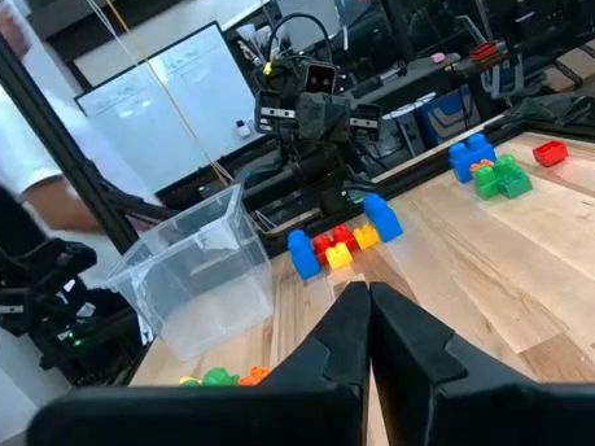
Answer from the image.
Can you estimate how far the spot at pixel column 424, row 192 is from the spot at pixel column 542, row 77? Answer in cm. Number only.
336
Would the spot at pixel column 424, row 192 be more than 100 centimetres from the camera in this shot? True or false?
false
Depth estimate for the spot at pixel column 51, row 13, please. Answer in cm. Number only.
337
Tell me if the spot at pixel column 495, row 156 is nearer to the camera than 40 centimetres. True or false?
false
